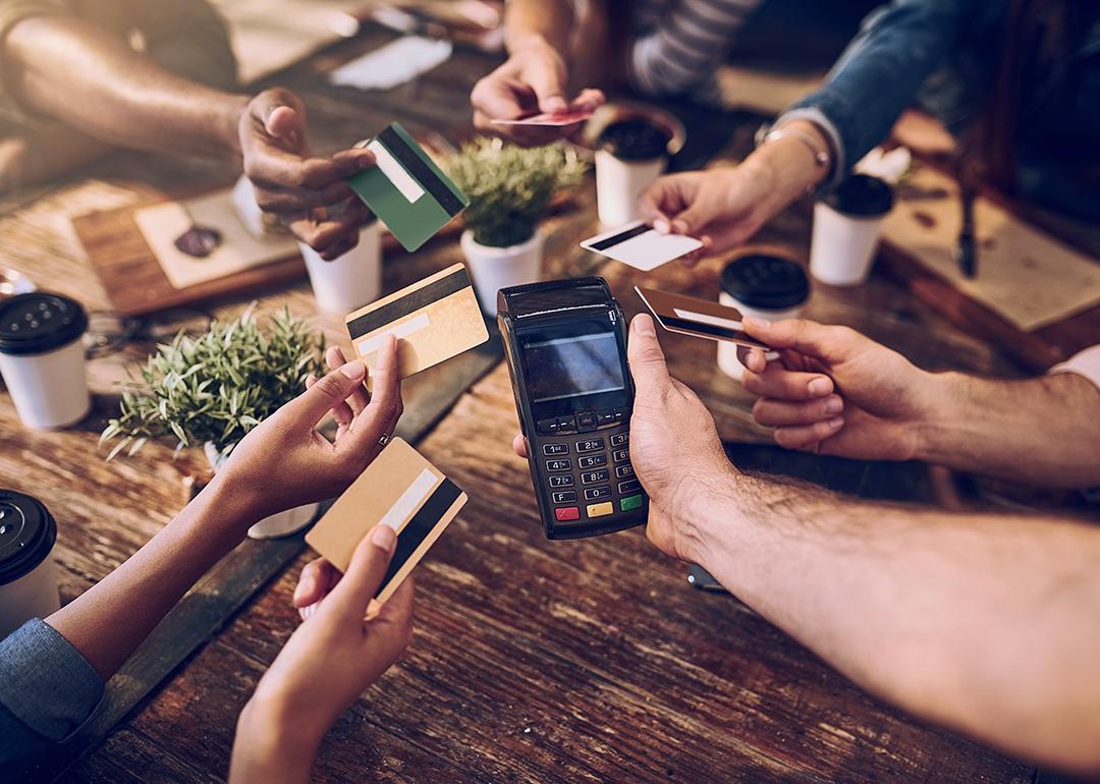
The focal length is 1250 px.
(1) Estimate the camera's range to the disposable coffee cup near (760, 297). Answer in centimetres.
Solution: roughly 98.7 centimetres
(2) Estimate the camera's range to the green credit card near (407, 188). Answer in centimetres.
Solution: roughly 95.3 centimetres
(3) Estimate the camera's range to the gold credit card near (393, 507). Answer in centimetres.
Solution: roughly 77.6 centimetres
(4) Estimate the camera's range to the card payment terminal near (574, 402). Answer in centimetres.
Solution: roughly 84.4 centimetres
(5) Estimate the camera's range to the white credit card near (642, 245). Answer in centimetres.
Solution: roughly 97.3 centimetres
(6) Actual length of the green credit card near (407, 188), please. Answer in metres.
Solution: roughly 0.085 metres
